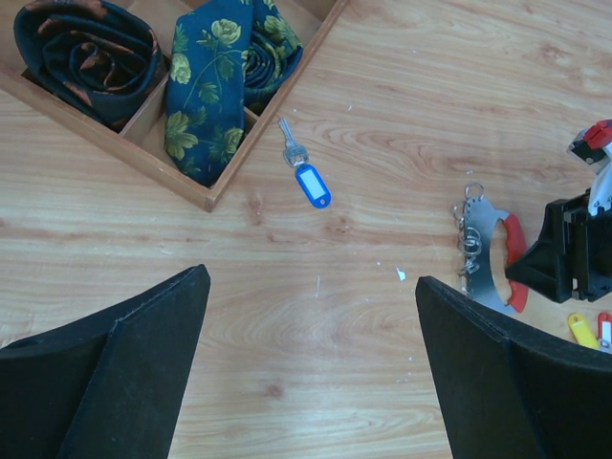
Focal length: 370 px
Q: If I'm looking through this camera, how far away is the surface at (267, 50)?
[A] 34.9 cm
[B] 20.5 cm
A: [A]
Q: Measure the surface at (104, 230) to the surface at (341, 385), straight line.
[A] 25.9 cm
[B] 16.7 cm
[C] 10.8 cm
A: [A]
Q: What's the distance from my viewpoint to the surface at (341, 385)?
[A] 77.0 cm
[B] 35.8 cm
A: [B]
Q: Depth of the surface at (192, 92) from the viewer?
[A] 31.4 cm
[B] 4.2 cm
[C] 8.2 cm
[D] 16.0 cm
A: [A]
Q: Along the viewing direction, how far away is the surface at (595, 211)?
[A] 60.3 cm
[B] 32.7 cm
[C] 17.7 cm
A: [B]
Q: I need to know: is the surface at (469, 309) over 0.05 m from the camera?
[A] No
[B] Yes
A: [B]
